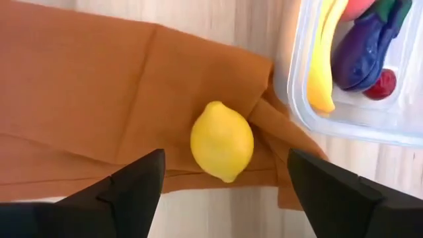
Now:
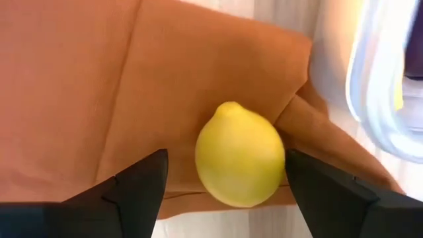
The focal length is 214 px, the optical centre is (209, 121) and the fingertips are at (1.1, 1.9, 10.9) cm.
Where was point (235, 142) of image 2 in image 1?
[219, 132]
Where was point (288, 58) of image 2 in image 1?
[255, 73]
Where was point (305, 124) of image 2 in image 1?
[267, 119]
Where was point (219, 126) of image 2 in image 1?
[207, 119]
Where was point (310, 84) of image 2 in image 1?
[272, 90]
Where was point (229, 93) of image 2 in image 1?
[215, 95]
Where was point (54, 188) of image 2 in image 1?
[85, 165]
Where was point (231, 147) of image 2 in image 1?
[217, 136]
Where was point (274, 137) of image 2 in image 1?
[246, 128]
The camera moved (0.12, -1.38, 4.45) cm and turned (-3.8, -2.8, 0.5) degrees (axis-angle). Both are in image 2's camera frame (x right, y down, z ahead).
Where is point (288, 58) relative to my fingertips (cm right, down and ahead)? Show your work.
In image 1: (255, 73)
Lens distortion: small
Corrected for the turn = (255, 73) rotated by (3.8, 2.8, -0.5) degrees = (266, 57)
Parallax in x = 266 - 288 = -22 px
Pixels from centre = 266 - 209 = 57 px
Depth = (focal length * move right - pixels from centre * move ahead) / parallax = (214 * 0.12 - 57 * 4.45) / (-22) = (25.68 - 253.65) / (-22) = -227.97 / (-22) = 10.4 cm
Right of the camera = (x - centre x) * depth / focal length = (288 - 209) * 10.4 / 214 = 3.8 cm
Down from the camera = (y - centre y) * depth / focal length = (58 - 121) * 10.4 / 214 = -3.1 cm
From the fingertips = (right, down, depth) - fingertips = (3.8, -3.1, 10.4) - (1.1, 1.9, 10.9) = (2.7, -5.0, -0.5) cm
Between the fingers? no
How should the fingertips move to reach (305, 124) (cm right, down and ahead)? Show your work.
In image 1: (267, 119)
Lens distortion: small
Corrected for the turn = (267, 119) rotated by (3.8, 2.8, -0.5) degrees = (278, 104)
Parallax in x = 278 - 305 = -27 px
Pixels from centre = 278 - 209 = 69 px
Depth = (focal length * move right - pixels from centre * move ahead) / parallax = (214 * 0.12 - 69 * 4.45) / (-27) = (25.68 - 307.05) / (-27) = -281.37 / (-27) = 10.4 cm
Right of the camera = (x - centre x) * depth / focal length = (305 - 209) * 10.4 / 214 = 4.7 cm
Down from the camera = (y - centre y) * depth / focal length = (124 - 121) * 10.4 / 214 = 0.1 cm
From the fingertips = (right, down, depth) - fingertips = (4.7, 0.1, 10.4) - (1.1, 1.9, 10.9) = (3.6, -1.8, -0.5) cm
Between the fingers? maybe
